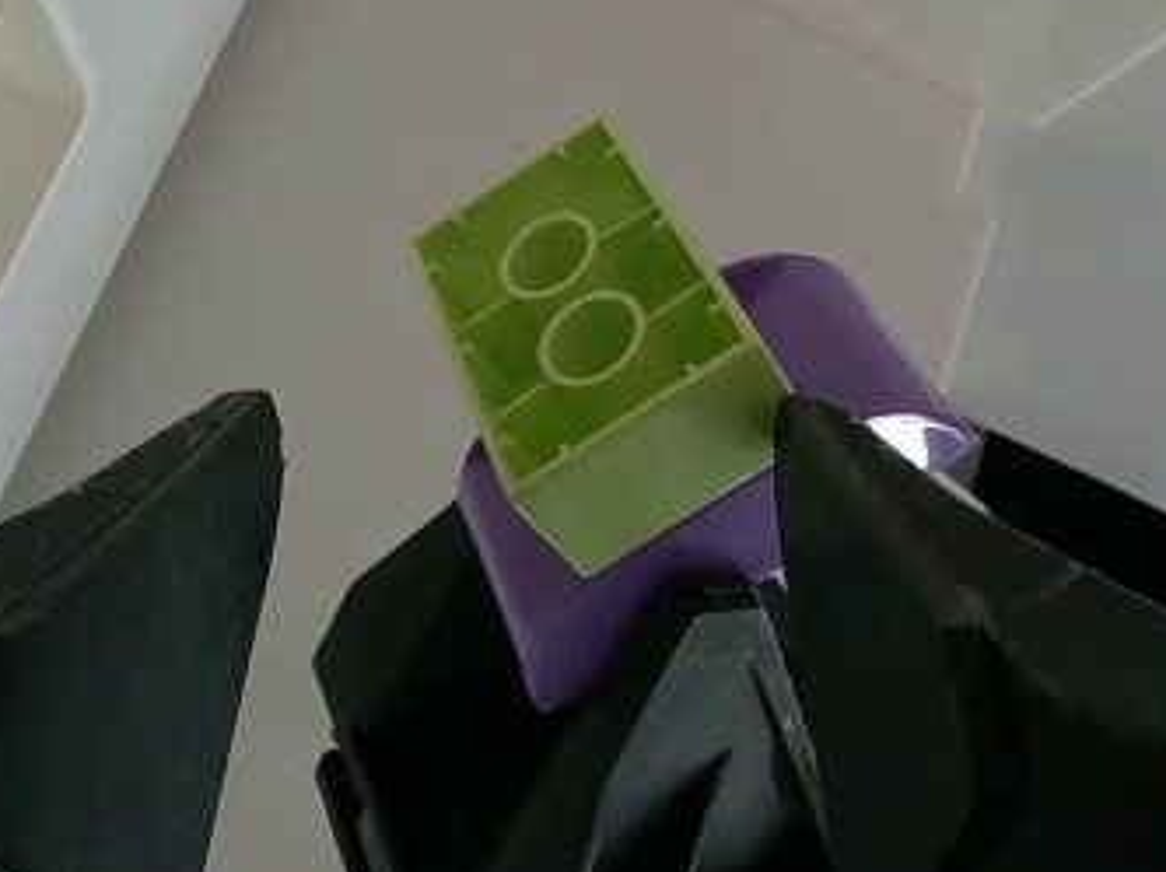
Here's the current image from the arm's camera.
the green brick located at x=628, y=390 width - 1.2 inches
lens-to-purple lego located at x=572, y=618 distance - 6.4 inches
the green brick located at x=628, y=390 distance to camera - 5.9 inches
